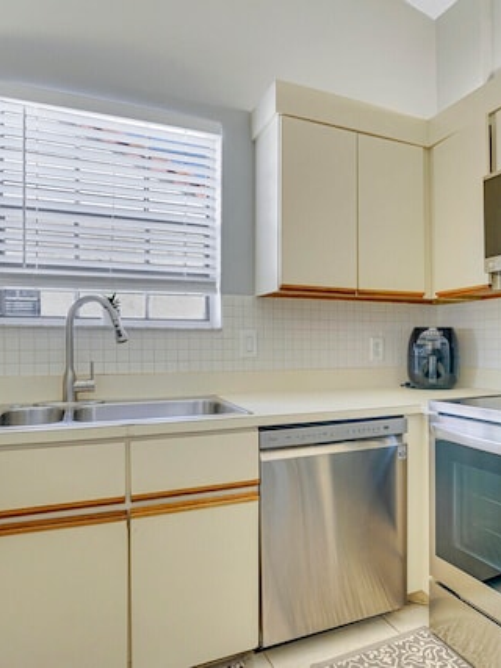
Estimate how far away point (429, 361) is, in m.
2.387
